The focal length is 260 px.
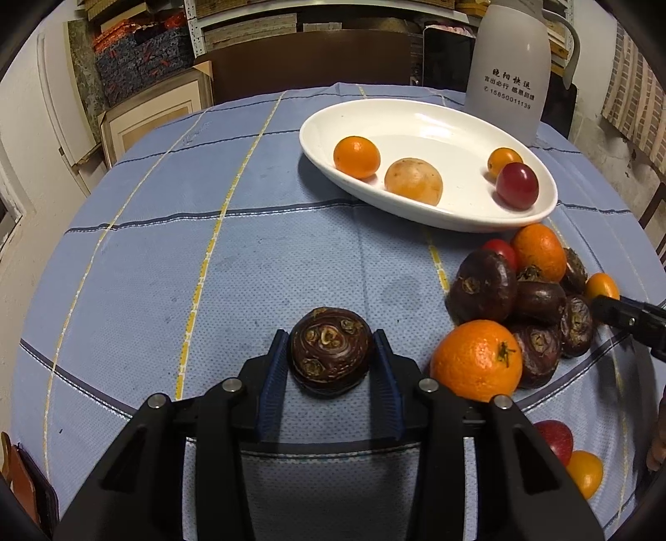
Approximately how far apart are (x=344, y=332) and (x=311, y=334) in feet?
0.05

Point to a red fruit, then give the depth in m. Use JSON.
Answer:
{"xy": [517, 185], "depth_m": 0.155}

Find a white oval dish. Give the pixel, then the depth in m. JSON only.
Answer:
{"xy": [458, 125], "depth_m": 0.264}

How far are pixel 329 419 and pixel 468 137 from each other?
0.34m

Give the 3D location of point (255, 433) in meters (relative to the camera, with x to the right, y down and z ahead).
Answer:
(-0.022, 0.047, 0.063)

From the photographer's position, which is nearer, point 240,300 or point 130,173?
point 240,300

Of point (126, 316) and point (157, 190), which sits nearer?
point (126, 316)

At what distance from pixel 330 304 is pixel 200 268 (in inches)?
3.80

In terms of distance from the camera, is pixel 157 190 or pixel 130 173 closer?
pixel 157 190

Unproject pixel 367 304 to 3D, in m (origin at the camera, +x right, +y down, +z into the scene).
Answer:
(0.021, 0.017, 0.142)

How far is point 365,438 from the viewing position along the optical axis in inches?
3.96

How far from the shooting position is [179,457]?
0.06 meters

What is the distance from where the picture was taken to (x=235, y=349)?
0.426 ft

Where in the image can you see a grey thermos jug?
[512, 63]

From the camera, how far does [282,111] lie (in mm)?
347

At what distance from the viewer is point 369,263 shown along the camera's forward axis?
0.521ft

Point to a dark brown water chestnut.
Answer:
(329, 351)

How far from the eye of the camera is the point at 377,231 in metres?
0.17

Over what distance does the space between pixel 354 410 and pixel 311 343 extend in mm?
40

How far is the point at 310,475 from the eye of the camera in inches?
3.57

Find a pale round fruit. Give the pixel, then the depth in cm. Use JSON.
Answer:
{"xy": [413, 181], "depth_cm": 15.2}

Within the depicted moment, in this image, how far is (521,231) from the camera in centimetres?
13.0
